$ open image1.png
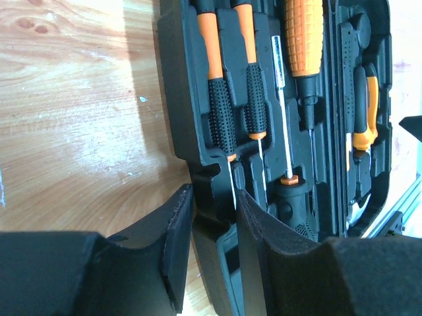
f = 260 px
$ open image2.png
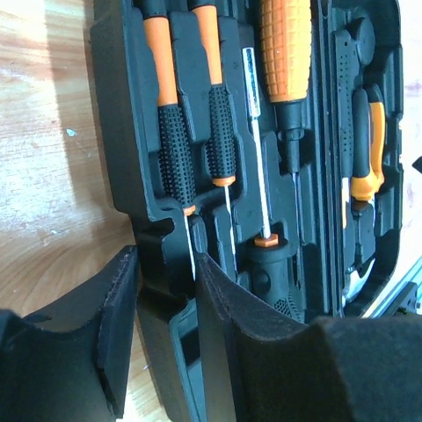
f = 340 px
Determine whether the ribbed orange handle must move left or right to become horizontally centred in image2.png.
left
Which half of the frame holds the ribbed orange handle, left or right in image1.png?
right
